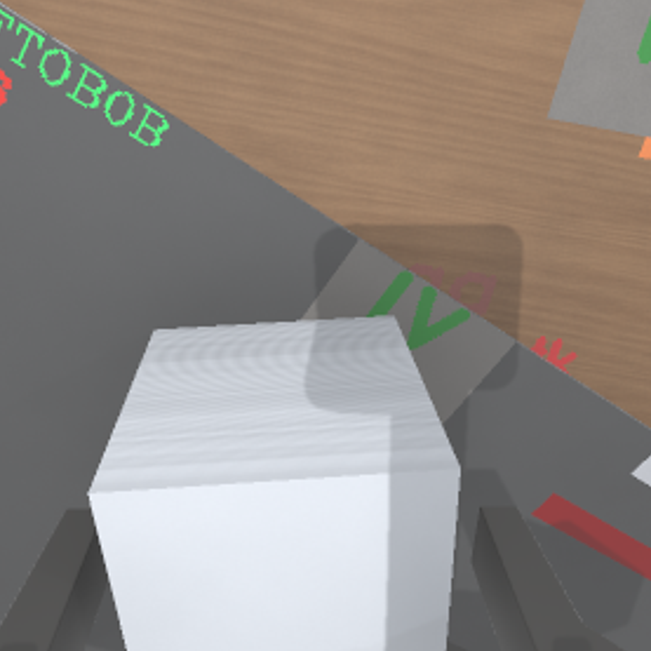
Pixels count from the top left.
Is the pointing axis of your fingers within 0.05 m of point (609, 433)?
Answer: No
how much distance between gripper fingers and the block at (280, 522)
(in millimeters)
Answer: Something like 36 mm.
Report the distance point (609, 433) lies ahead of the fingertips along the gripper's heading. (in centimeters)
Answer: Approx. 4.3 cm.
